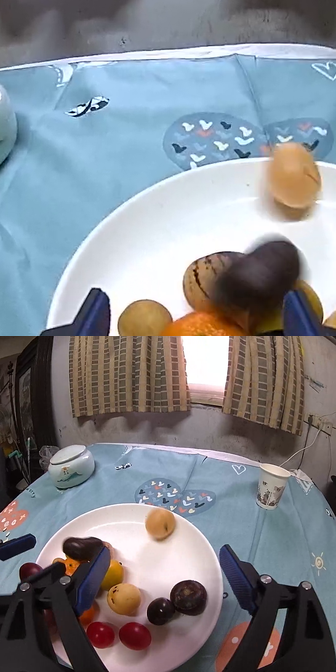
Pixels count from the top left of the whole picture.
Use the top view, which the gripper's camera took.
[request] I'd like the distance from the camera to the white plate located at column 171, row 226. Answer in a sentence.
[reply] From the viewpoint of this photo, the white plate located at column 171, row 226 is 24.9 cm away.
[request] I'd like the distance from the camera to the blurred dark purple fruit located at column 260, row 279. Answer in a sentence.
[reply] From the viewpoint of this photo, the blurred dark purple fruit located at column 260, row 279 is 15.8 cm away.
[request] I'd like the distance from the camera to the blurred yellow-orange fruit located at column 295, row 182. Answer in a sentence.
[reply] From the viewpoint of this photo, the blurred yellow-orange fruit located at column 295, row 182 is 24.6 cm away.
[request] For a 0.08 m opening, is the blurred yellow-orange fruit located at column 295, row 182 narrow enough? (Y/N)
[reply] Y
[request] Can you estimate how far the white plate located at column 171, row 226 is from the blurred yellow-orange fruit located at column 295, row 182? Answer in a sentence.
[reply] The vector from the blurred yellow-orange fruit located at column 295, row 182 to the white plate located at column 171, row 226 has a length of 8.8 cm.
